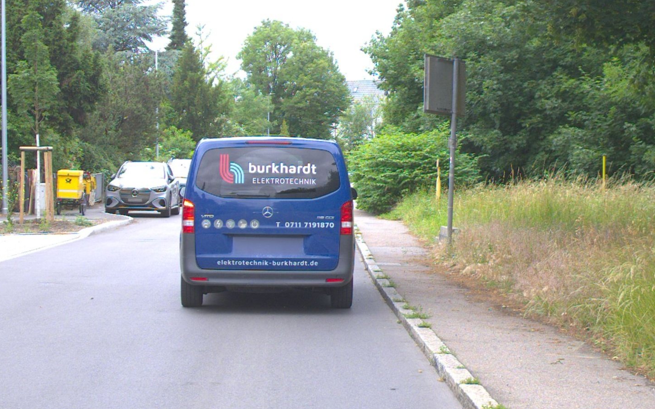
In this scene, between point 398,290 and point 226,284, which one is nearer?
point 226,284

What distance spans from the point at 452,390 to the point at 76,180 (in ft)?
109

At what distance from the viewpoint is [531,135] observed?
4952cm

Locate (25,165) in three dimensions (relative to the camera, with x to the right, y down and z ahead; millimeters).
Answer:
(-8292, -1077, 42875)

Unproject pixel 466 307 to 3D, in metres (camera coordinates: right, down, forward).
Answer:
(1.49, 1.10, 16.91)

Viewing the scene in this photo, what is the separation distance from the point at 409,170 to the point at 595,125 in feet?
20.9

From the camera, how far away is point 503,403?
31.8 feet

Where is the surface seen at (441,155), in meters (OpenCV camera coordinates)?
(3.46, -1.49, 47.83)

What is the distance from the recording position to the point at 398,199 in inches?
1876

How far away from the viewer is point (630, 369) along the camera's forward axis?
11.9m

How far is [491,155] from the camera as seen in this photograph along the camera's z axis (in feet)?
159

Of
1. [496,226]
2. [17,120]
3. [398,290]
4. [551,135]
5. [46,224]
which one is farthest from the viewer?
[551,135]

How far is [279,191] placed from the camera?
1577 centimetres

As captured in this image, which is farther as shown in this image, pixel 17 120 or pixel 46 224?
pixel 17 120

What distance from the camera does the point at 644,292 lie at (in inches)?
491

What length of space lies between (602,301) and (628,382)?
3.15 meters

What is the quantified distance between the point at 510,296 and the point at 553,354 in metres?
5.44

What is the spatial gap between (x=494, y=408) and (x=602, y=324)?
5398mm

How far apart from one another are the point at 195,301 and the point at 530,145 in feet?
113

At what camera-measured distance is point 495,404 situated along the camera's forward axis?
9620mm

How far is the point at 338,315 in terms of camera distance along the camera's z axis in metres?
16.5

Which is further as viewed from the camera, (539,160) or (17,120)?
(539,160)

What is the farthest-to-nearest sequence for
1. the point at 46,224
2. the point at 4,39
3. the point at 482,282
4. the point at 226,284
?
1. the point at 4,39
2. the point at 46,224
3. the point at 482,282
4. the point at 226,284
